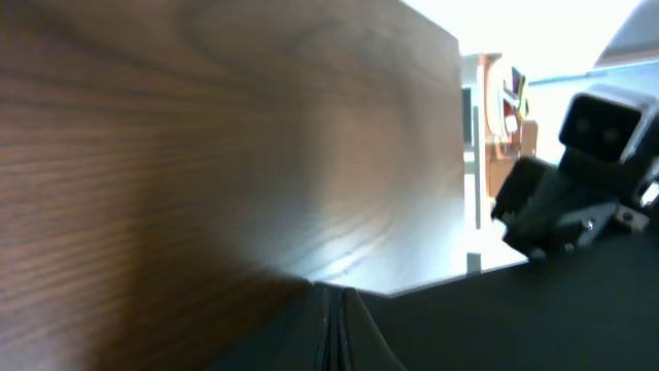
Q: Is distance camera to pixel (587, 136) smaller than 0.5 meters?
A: yes
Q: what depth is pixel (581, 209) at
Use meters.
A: The camera is separated from pixel (581, 209) by 0.220 meters.
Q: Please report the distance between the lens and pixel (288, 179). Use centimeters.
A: The camera is separated from pixel (288, 179) by 30.6 centimeters.
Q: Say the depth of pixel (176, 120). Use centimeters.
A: Pixel (176, 120) sits 21.2 centimeters from the camera.
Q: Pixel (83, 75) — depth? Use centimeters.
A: Pixel (83, 75) lies at roughly 16.9 centimeters from the camera.
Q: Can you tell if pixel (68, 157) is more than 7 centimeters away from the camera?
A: yes
